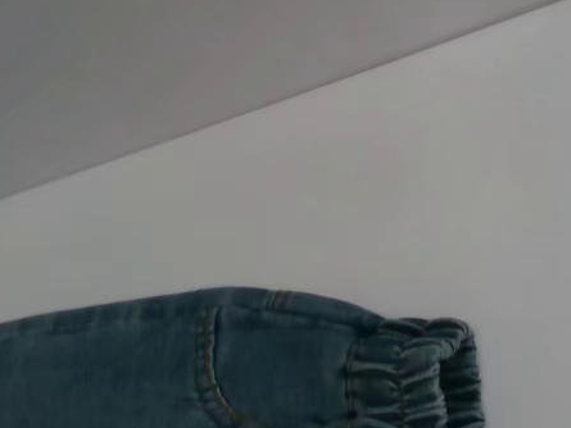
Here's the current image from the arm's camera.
The range from the camera to the point at (x=229, y=67) is 46cm.
Straight-line distance, the point at (x=48, y=332) to the point at (x=214, y=318): 10cm.
Seen from the camera, the point at (x=241, y=378) lies at a depth of 37cm.
